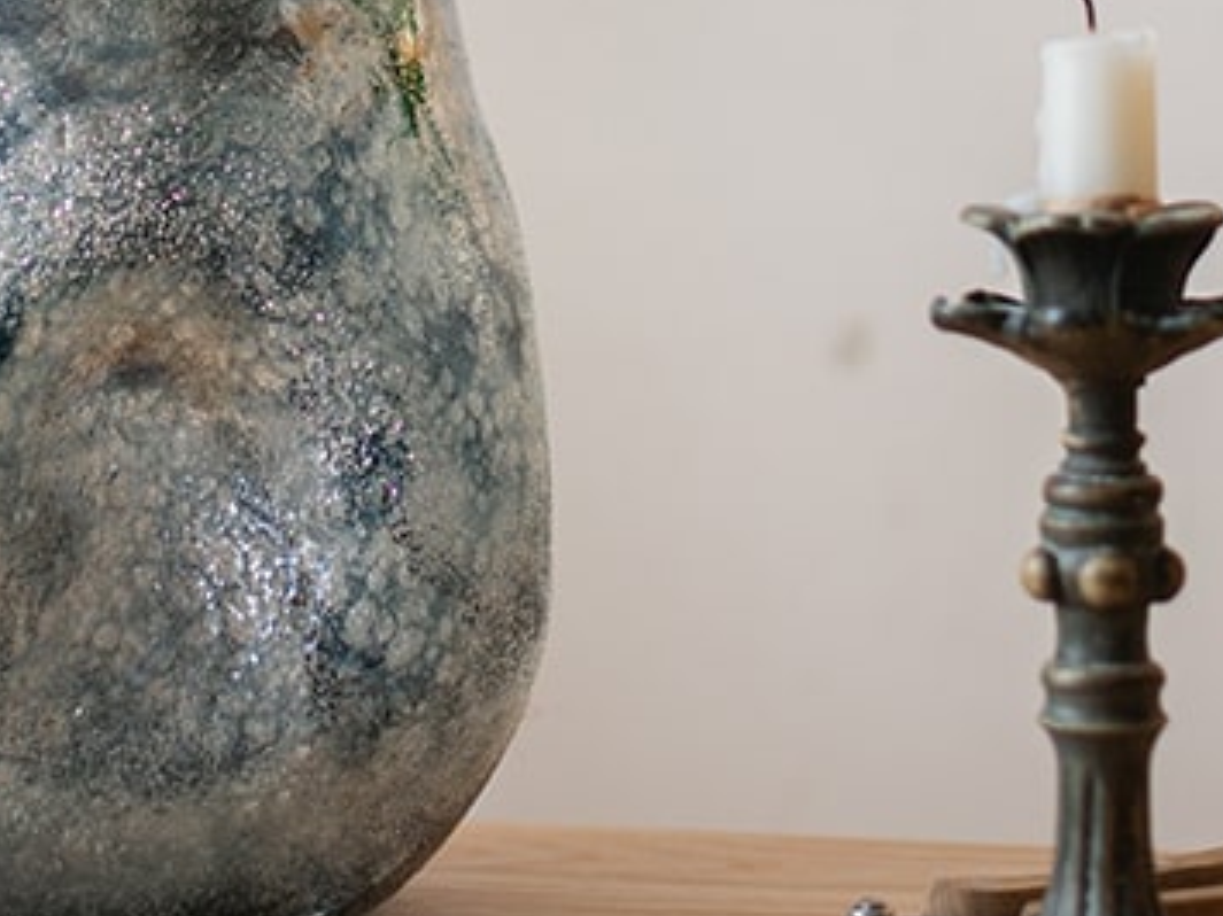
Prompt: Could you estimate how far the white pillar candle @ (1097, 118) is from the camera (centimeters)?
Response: about 99.0 centimeters

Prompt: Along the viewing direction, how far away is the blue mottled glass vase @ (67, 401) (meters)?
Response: about 1.035 meters

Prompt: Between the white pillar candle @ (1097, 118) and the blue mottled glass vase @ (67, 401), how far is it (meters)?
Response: about 0.209 meters

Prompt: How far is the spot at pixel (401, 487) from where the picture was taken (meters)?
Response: about 1.052 meters

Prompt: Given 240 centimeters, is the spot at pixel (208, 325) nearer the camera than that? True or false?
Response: true

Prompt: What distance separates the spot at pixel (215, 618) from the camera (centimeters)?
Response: about 103.6 centimeters

